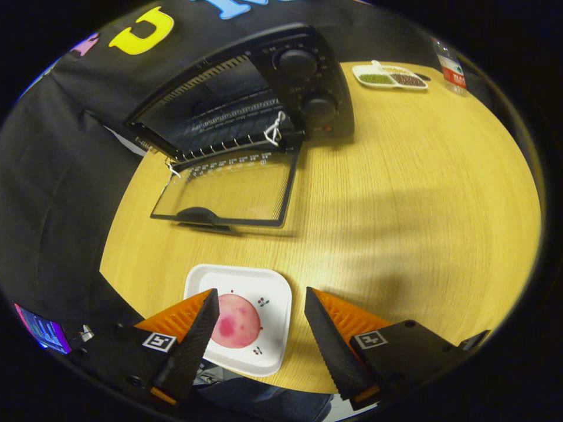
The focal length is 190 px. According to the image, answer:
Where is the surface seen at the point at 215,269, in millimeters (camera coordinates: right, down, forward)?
(-89, 92, 239)

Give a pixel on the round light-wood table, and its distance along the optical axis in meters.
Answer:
(411, 204), 0.188 meters

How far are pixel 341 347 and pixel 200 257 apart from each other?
274 millimetres

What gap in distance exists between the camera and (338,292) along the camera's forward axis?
19.1 cm

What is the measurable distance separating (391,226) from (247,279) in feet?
0.617

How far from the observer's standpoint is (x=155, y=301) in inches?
11.56

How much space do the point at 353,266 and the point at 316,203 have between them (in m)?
0.100

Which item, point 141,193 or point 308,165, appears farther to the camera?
point 141,193

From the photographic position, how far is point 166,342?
0.054m

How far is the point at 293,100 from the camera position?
0.188 metres

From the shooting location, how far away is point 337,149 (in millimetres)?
249

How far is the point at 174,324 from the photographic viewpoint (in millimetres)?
77

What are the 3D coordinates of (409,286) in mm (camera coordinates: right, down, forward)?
(142, 91, 159)

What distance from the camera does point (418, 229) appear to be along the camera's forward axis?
0.177 meters

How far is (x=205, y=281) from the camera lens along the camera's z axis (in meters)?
0.248

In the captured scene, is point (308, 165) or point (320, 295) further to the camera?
point (308, 165)

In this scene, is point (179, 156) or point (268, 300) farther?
point (179, 156)

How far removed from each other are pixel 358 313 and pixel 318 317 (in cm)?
2.7
